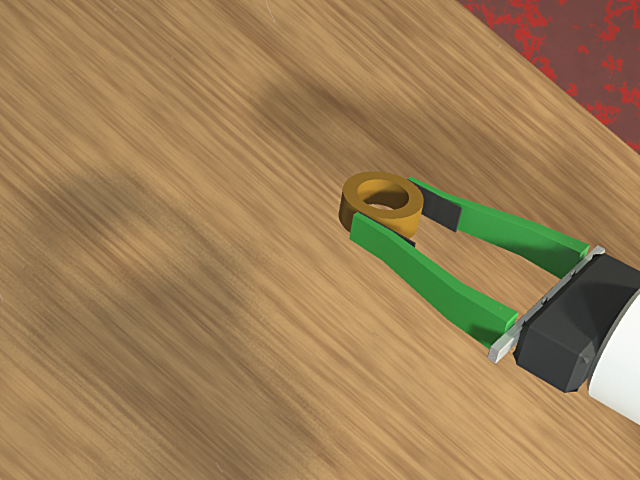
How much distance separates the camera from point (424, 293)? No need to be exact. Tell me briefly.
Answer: About 596 mm from the camera.
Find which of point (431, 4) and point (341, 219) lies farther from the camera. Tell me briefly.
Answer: Point (431, 4) is the farther one.
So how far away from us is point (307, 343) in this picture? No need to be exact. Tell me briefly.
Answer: Somewhere near 805 mm.
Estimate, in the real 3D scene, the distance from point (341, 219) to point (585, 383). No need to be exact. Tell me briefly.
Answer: Close to 303 mm.
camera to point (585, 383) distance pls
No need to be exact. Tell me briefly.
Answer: That's 834 mm.
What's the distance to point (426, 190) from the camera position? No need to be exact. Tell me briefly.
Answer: Somewhere near 652 mm.
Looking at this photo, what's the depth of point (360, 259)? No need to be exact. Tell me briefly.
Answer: I'd say 828 mm.
